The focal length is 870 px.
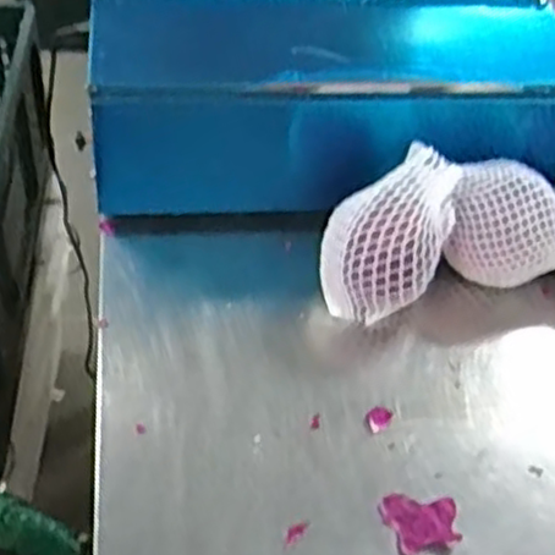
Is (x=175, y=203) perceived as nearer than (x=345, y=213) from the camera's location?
No

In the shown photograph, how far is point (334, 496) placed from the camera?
0.723 m

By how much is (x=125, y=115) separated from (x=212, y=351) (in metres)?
0.240

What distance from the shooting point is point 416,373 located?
32.56 inches

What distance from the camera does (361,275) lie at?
0.818 metres

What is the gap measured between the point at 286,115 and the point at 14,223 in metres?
0.456

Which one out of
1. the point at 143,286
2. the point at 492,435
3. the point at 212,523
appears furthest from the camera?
the point at 143,286

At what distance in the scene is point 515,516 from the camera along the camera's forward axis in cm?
73.4

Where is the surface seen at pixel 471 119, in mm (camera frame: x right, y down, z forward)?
(197, -161, 897)

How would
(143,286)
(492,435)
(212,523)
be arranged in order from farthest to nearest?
1. (143,286)
2. (492,435)
3. (212,523)

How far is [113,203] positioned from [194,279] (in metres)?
0.118

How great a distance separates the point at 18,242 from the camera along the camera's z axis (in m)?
1.149

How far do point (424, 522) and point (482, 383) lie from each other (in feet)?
0.539

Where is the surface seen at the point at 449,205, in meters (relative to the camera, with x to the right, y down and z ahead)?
(0.165, -0.069, 0.849)

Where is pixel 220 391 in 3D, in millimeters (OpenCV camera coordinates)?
(-52, 103, 791)

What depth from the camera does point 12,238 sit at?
3.700 feet

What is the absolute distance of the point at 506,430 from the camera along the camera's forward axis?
0.791 metres

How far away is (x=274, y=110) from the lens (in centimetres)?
84.6

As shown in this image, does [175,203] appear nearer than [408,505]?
No

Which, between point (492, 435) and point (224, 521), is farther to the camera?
point (492, 435)

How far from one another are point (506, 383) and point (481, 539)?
0.170 m

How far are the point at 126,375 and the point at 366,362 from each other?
227 mm

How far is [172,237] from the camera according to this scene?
913 mm
